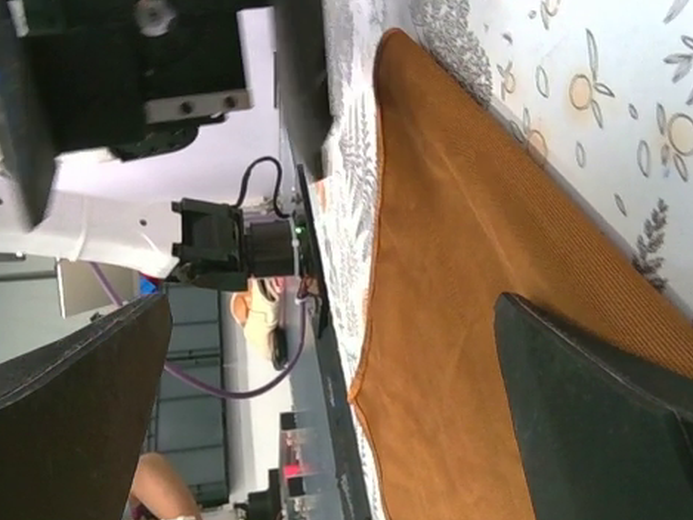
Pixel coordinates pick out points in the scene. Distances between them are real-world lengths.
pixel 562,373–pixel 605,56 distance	69 mm
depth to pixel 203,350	2683 mm
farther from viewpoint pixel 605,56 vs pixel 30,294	Pixel 30,294
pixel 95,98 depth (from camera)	235 mm
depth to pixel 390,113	258 mm
